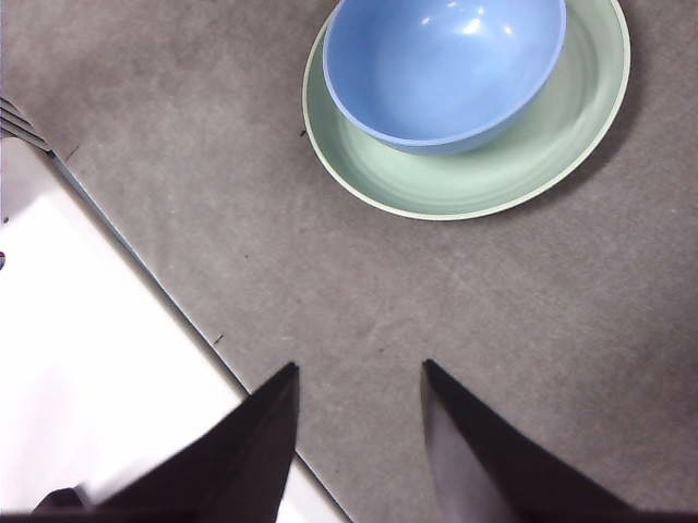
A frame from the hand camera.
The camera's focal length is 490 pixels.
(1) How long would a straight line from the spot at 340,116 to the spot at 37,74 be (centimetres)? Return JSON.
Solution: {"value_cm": 30.8}
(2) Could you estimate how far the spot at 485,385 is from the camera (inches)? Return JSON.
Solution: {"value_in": 11.0}
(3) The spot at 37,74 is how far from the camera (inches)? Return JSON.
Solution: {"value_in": 17.9}
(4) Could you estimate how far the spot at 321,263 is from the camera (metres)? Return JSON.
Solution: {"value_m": 0.328}
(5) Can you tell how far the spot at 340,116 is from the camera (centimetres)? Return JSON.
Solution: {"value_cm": 35.3}
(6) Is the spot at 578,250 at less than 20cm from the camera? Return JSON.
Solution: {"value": false}
